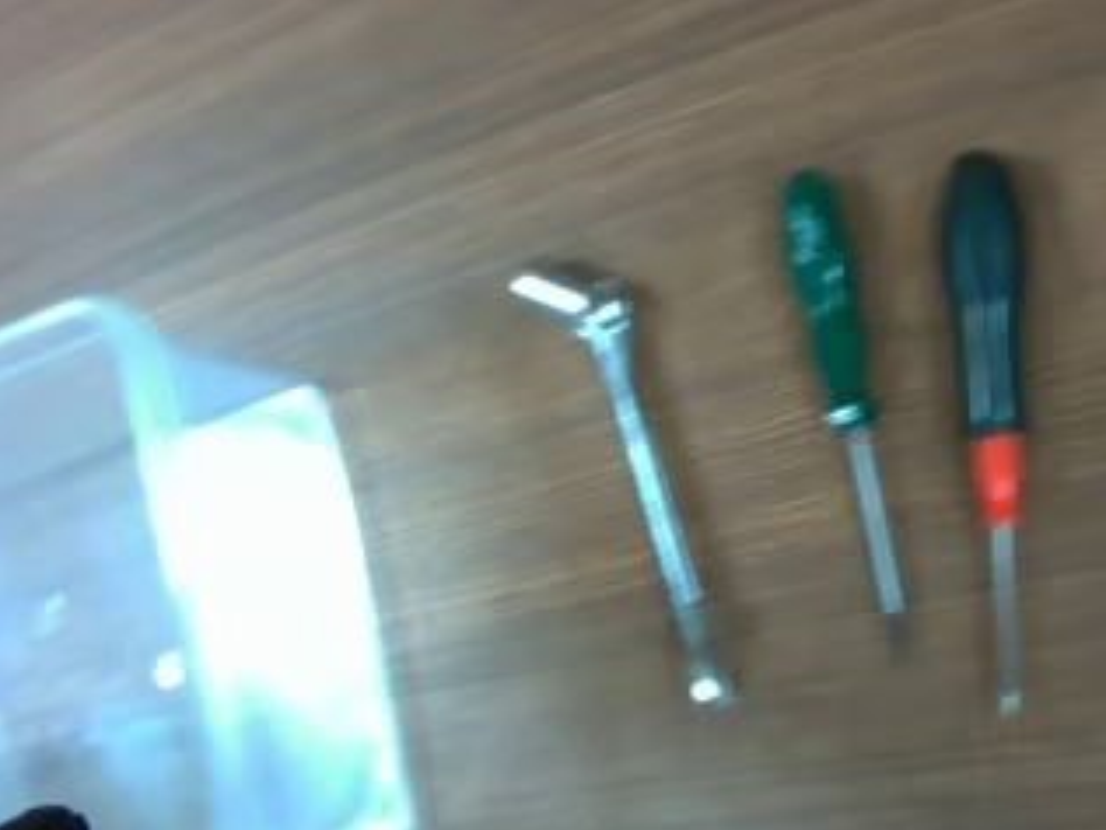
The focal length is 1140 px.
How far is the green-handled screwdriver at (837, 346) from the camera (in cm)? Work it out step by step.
Physical size ≈ 13.4 cm
Endpoints: (803, 172), (897, 643)
Size in pixels = sqrt((897 - 803)^2 + (643 - 172)^2) = 480 px
Depth = focal length * physical size / size in pixels = 1140 * 13.4 / 480 = 31.8 cm
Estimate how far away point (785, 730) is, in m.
0.326
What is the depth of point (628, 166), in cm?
35.2
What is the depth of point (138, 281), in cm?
41.3
